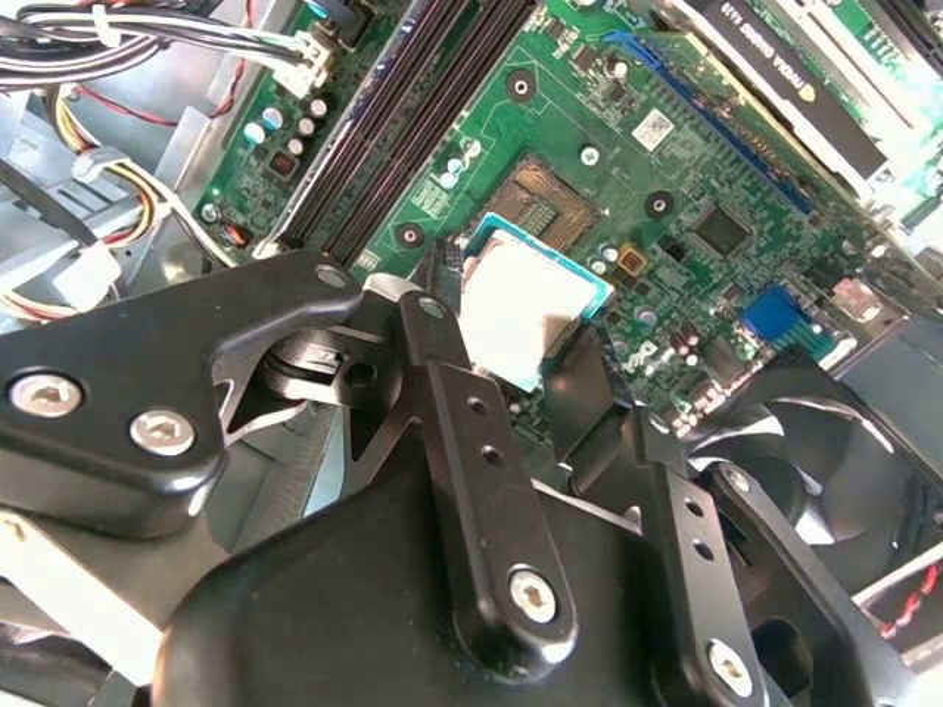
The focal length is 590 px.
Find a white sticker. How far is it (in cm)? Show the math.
Pixel: (656, 125)
Edge pixels: (641, 143), (665, 116)
Size in pixels = sqrt((665 - 641)^2 + (143 - 116)^2) = 36 px
Physical size: about 1.3 cm
Depth = focal length * physical size / size in pixels = 590 * 1.3 / 36 = 21.3 cm
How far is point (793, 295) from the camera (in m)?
0.256
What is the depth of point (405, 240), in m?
0.254
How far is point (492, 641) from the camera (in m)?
0.060
